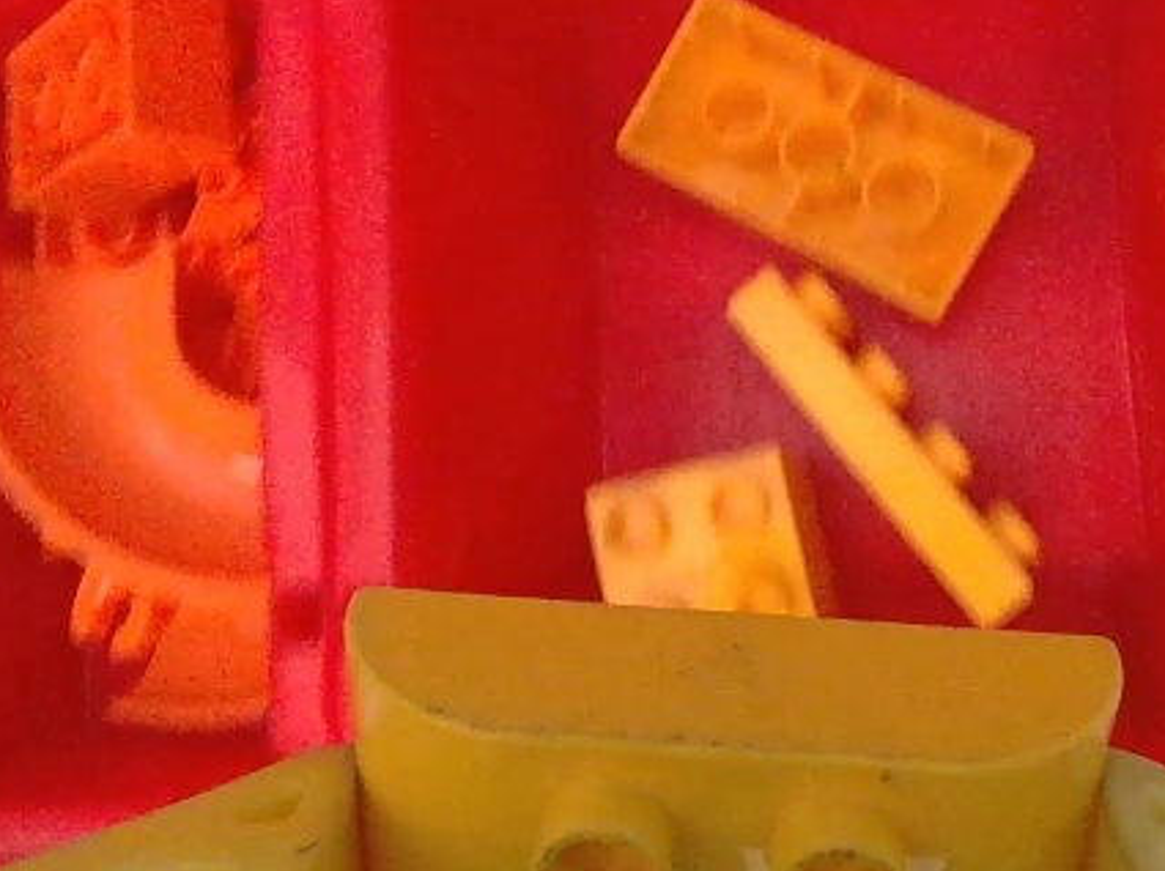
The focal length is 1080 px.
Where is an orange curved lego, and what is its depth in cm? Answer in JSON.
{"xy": [132, 466], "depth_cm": 17.3}
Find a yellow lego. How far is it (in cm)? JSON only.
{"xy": [810, 143], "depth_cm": 18.2}
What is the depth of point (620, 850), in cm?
7.7
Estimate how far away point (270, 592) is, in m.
0.14
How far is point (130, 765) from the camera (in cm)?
20.0
